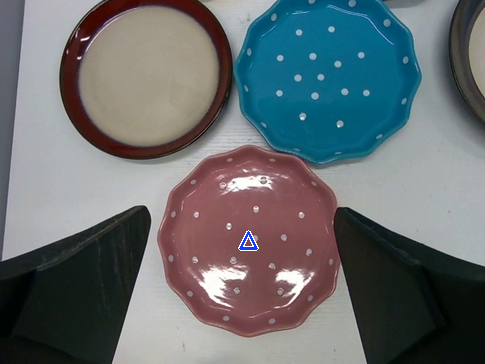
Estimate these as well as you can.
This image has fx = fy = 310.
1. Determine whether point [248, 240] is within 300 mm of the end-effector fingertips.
Yes
